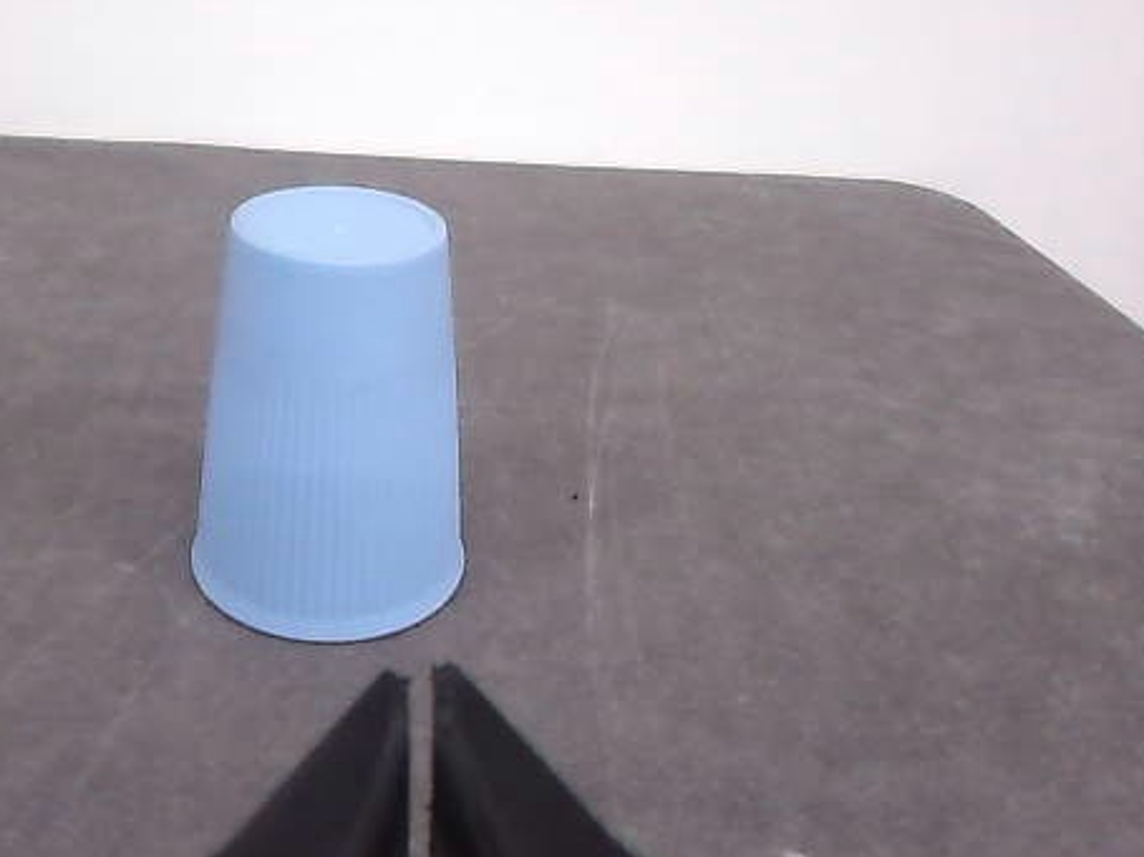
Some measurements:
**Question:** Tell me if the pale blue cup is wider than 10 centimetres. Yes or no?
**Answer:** No.

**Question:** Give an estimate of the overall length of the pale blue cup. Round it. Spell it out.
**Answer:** Thirteen centimetres.

